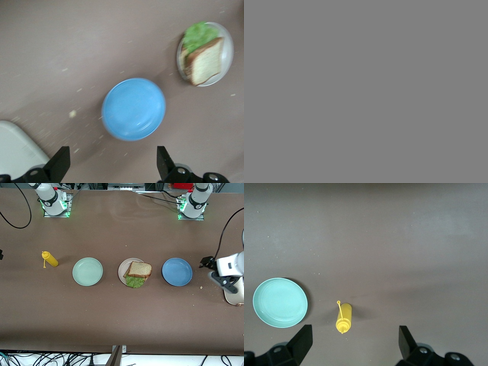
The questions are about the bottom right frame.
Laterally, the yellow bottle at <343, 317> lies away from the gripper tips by 59 mm to the left.
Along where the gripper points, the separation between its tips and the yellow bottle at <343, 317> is 295 mm.
